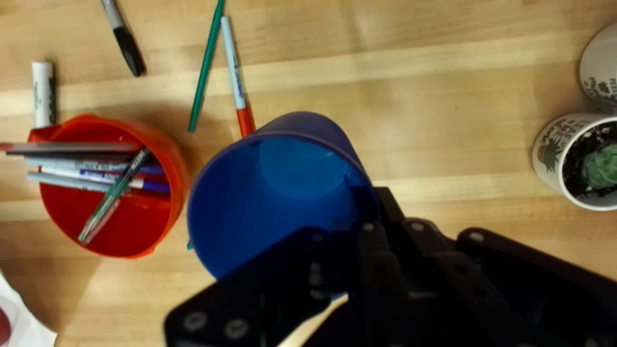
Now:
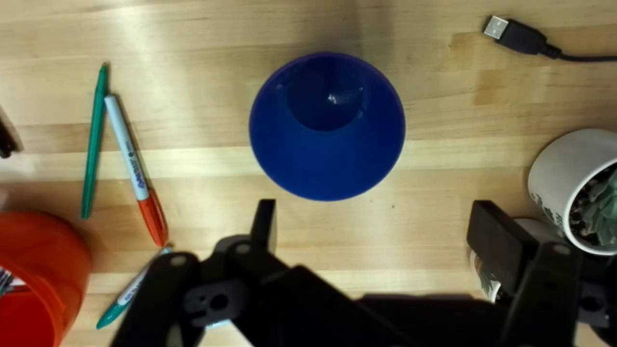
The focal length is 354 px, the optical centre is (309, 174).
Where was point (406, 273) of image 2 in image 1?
[471, 178]
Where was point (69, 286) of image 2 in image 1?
[181, 176]
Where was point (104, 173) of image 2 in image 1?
[211, 90]
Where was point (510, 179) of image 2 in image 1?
[562, 75]
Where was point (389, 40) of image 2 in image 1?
out of view
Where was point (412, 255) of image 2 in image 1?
[477, 159]
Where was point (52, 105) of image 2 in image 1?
[178, 30]
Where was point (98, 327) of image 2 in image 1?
[188, 246]
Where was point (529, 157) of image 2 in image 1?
[577, 51]
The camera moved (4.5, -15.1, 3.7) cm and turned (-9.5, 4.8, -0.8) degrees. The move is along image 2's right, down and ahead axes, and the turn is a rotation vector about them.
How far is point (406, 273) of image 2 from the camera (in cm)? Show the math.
In image 1: (471, 178)
Lens distortion: small
Without the rotation = (471, 178) rotated by (9.5, -4.8, 0.8) degrees = (438, 122)
Parallax in y = 122 - 273 = -151 px
Pixels from centre = 122 - 174 = -52 px
Depth = (focal length * move down - pixels from centre * move ahead) / parallax = (354 * (-15.1) - (-52) * 3.7) / (-151) = (-5345.4 - (-192.4)) / (-151) = -5153 / (-151) = 34.1 cm
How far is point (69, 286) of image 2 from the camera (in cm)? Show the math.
In image 1: (181, 176)
Lens distortion: small
Without the rotation = (181, 176) rotated by (9.5, -4.8, 0.8) degrees = (145, 114)
Parallax in y = 114 - 286 = -172 px
Pixels from centre = 114 - 174 = -60 px
Depth = (focal length * move down - pixels from centre * move ahead) / parallax = (354 * (-15.1) - (-60) * 3.7) / (-172) = (-5345.4 - (-222)) / (-172) = -5123.4 / (-172) = 29.8 cm
